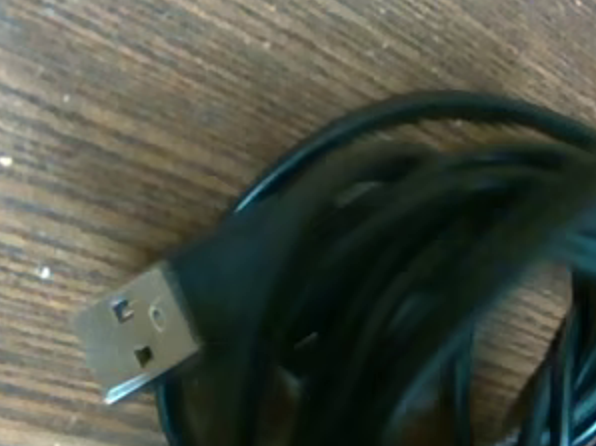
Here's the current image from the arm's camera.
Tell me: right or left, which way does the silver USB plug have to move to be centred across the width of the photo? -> Right
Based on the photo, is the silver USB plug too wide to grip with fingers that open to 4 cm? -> No
